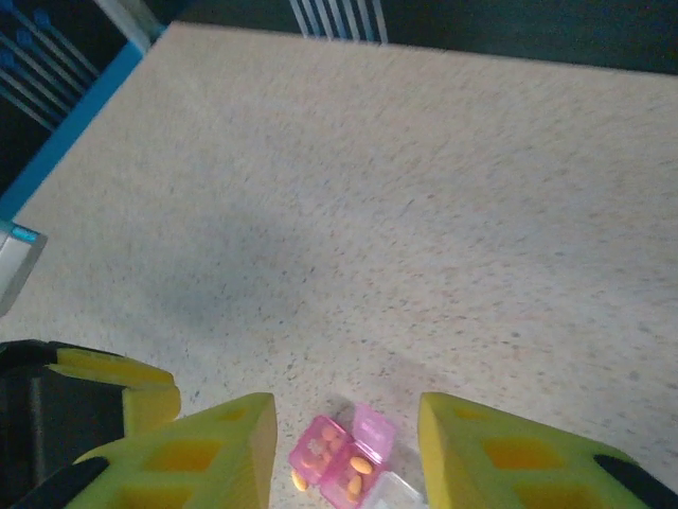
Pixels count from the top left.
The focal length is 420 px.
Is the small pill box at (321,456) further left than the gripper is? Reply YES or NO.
YES
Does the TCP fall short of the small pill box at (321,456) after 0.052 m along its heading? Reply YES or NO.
YES
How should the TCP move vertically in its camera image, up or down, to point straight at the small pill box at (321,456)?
down
